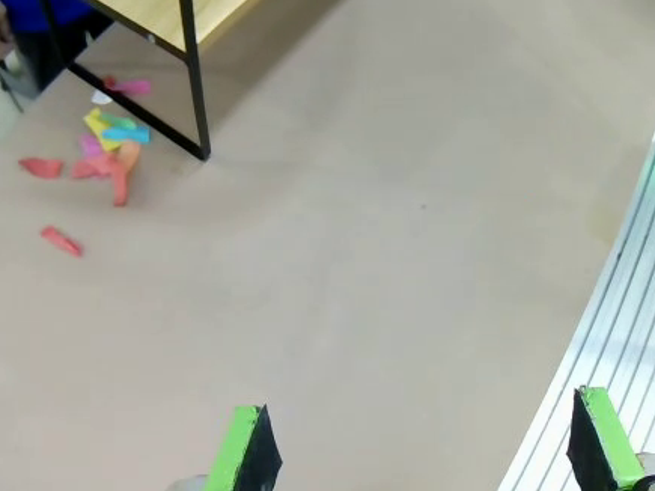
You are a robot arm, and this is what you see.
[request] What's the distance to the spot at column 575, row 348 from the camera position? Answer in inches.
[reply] 25.4
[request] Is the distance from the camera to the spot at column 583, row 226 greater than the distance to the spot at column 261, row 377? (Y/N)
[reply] Y.
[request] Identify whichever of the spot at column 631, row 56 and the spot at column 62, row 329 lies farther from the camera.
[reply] spot at column 631, row 56
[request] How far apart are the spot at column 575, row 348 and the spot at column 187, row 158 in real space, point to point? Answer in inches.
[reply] 20.4
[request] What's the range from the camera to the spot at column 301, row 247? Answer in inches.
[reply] 19.6
